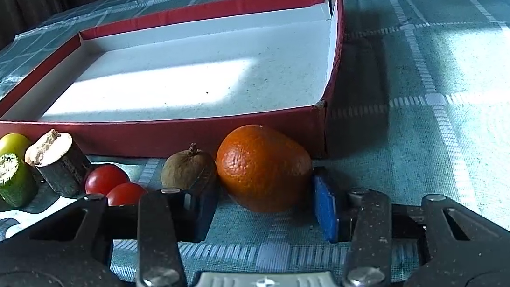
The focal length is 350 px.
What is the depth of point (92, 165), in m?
0.219
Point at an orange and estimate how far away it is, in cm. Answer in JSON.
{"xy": [264, 168], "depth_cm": 12.3}
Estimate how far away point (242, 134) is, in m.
0.133
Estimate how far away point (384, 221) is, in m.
0.078
